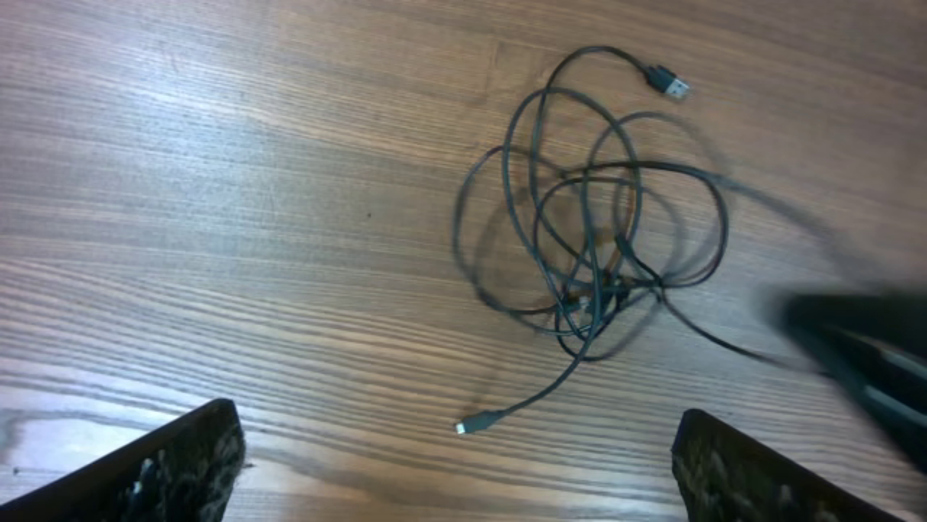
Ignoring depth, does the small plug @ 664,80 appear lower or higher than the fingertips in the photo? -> higher
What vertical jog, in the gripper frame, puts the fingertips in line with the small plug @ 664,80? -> up by 1.5 inches
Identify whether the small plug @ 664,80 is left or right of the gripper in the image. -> right
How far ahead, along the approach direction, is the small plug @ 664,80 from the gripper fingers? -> 12.6 inches
